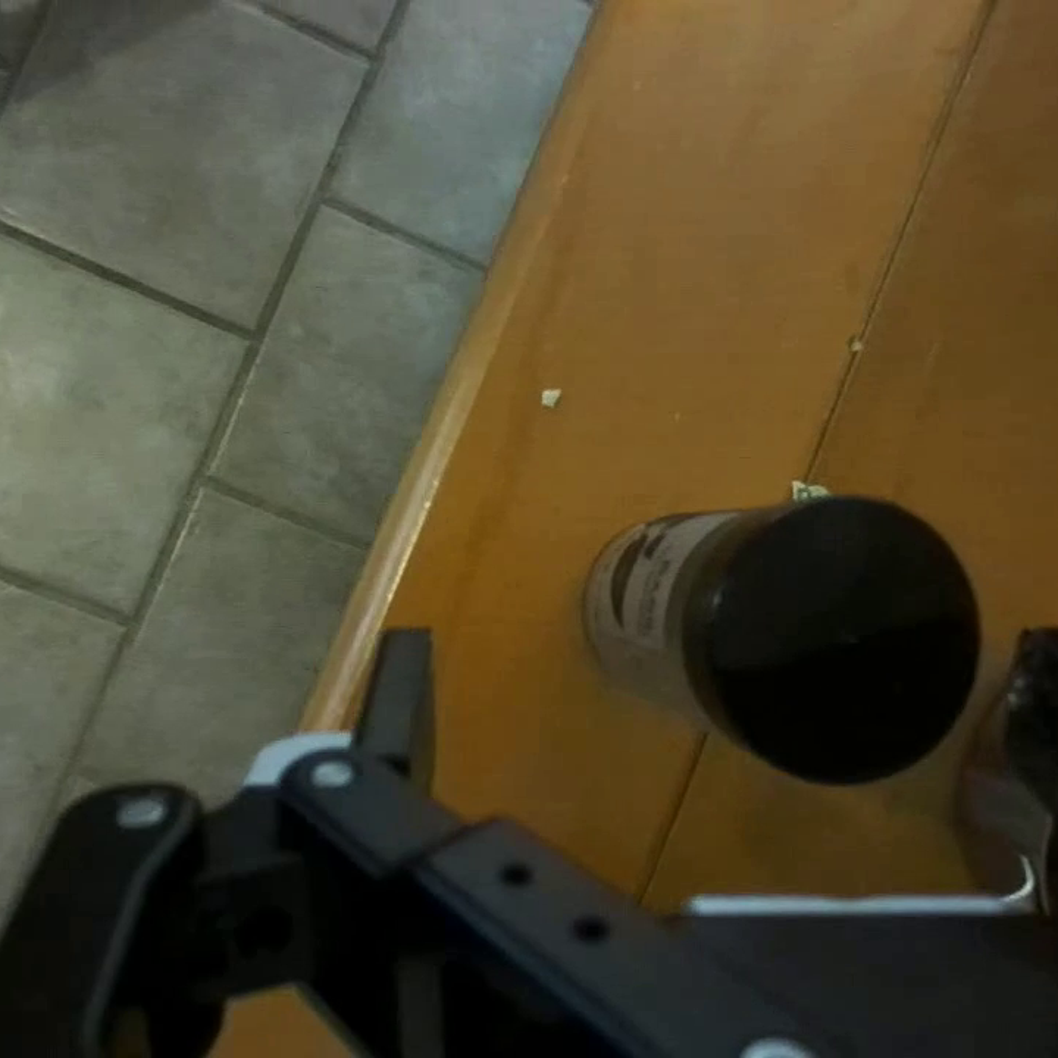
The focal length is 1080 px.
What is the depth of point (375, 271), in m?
1.084
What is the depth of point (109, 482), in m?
1.043
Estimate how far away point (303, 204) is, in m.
1.074
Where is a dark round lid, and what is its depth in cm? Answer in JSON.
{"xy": [839, 651], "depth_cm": 15.0}
